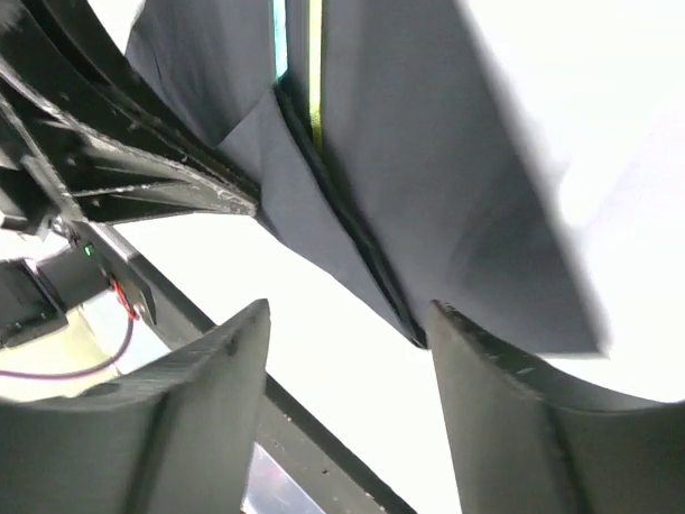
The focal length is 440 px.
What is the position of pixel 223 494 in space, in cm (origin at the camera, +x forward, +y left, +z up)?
(9.7, 2.6, -5.2)

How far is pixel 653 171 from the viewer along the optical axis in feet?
0.35

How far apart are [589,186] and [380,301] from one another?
0.10 metres

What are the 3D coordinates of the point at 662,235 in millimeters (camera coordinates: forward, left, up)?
(112, -84, 6)

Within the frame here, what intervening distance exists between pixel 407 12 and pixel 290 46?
2.18 inches

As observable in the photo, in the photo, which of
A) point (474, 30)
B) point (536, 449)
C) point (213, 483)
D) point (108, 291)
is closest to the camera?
point (536, 449)

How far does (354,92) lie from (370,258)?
7.0cm

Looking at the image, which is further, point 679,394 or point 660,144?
point 679,394

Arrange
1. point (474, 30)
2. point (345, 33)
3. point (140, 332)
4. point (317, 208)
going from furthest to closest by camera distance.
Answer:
point (140, 332)
point (317, 208)
point (345, 33)
point (474, 30)

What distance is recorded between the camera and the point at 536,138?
0.397 ft

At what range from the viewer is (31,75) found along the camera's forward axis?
15.3cm

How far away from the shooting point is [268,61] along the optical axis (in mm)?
178

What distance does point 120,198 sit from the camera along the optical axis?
223mm

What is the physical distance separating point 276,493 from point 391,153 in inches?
20.70

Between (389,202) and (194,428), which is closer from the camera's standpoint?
(194,428)

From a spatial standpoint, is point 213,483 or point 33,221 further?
point 33,221

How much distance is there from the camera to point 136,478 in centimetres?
6.2

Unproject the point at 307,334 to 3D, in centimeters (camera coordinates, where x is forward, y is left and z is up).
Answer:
(27.9, 2.2, -4.9)

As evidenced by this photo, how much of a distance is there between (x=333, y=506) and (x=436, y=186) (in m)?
0.37

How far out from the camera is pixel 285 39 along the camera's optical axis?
16.6cm

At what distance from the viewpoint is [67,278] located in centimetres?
49.1

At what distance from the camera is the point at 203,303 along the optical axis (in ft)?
1.26
